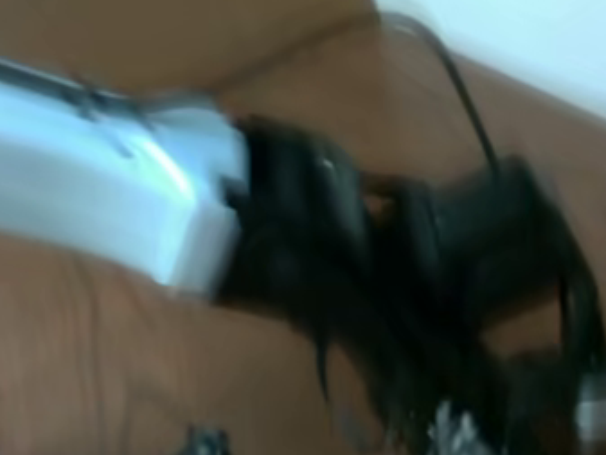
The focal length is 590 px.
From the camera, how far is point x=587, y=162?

56.4 centimeters

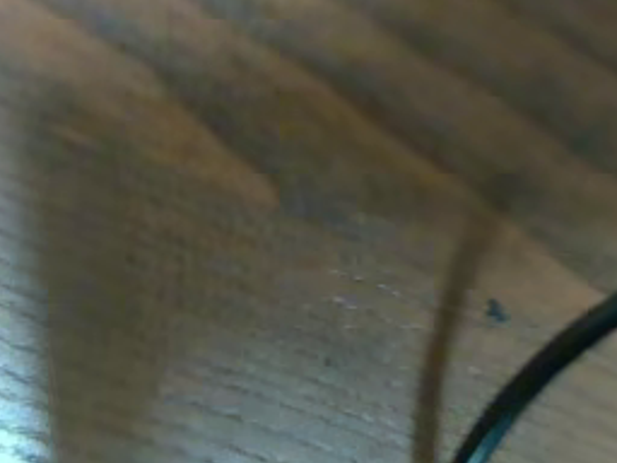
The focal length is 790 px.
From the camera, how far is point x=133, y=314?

12.8 centimeters

